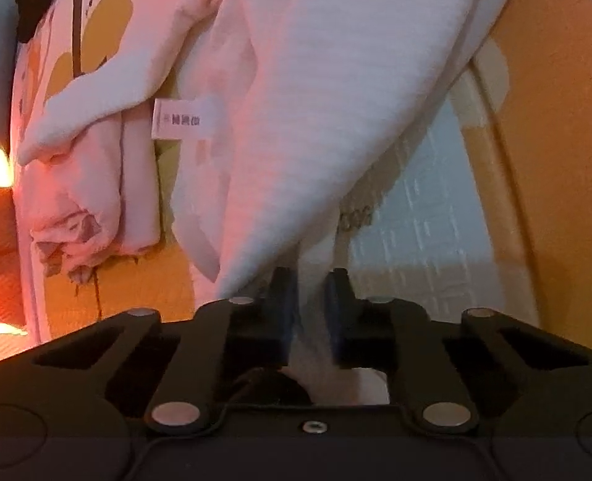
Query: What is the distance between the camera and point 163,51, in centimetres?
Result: 28 centimetres
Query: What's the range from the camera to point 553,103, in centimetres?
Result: 14 centimetres
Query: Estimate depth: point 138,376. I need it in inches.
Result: 3 inches
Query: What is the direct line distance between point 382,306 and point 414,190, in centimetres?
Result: 9 centimetres
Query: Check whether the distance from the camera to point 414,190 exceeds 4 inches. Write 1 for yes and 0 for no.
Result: 1
